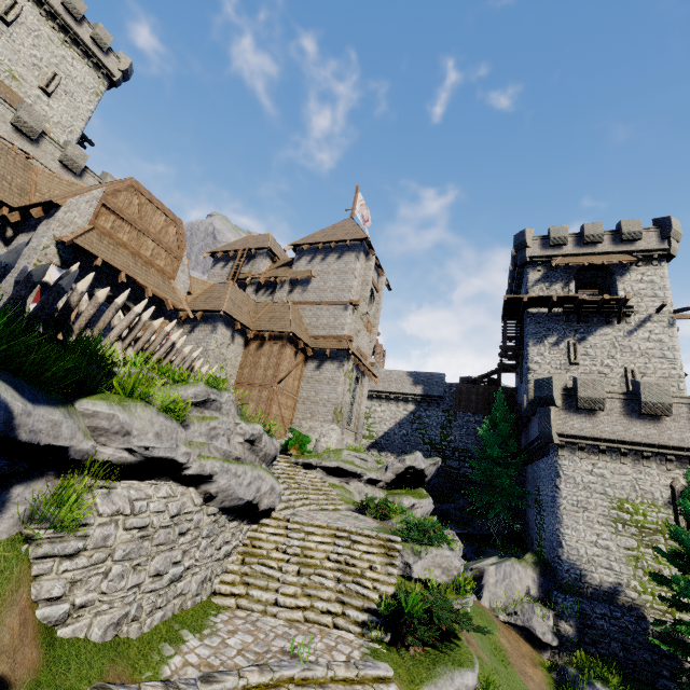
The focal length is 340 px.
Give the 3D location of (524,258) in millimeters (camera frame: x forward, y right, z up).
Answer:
(30641, 15943, 7708)

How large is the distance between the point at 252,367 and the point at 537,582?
20.3 meters

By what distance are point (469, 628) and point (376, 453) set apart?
27487 mm

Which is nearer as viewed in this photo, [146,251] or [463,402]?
[146,251]

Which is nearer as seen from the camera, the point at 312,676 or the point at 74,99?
the point at 312,676

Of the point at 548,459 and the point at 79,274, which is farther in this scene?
the point at 548,459

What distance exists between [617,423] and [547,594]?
33.0 feet

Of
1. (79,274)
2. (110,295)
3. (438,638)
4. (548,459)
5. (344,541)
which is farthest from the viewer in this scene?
(548,459)

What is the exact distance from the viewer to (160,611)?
731cm

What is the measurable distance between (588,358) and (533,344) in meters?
3.86

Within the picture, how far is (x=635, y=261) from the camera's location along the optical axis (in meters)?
27.8

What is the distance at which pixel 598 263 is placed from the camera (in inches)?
1108

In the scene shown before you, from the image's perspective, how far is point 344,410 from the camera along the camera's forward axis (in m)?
23.5

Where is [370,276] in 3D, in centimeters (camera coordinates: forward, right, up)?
(2689, 197, 534)

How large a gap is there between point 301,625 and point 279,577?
1.50 m

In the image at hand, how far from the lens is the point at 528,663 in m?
15.4

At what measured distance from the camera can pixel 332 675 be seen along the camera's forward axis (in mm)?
6992

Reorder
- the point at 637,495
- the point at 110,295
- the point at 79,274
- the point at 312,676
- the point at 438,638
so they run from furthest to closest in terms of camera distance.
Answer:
the point at 637,495, the point at 110,295, the point at 79,274, the point at 438,638, the point at 312,676

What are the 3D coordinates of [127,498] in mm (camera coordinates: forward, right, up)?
(6758, -4255, -3009)

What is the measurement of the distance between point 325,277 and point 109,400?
849 inches

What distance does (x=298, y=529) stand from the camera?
11.9 m

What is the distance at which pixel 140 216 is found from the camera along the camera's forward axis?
52.4 feet

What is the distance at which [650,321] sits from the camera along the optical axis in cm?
2592
